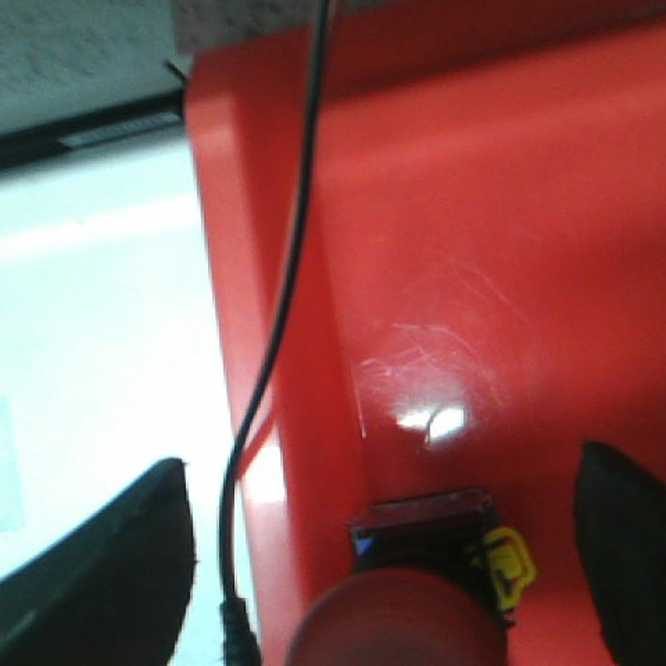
> Moving forward 13 cm along where it's aimed, does the hand stay short of the red tray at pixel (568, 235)? Yes or no?
no
> With a tolerance of 3 cm, is the gripper pointed at the red tray? Yes or no?
no
